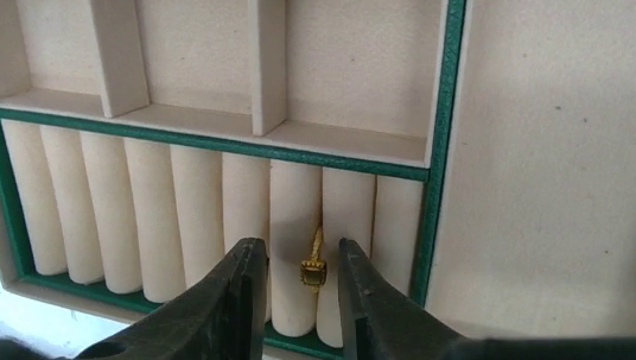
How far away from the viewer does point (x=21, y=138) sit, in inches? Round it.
7 inches.

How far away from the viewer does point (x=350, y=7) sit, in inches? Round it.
5 inches.

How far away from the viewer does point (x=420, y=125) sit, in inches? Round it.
5 inches.

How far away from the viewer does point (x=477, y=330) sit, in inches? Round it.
6 inches.

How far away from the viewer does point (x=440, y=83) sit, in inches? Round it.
5 inches.

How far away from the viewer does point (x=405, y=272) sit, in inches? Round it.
6 inches.

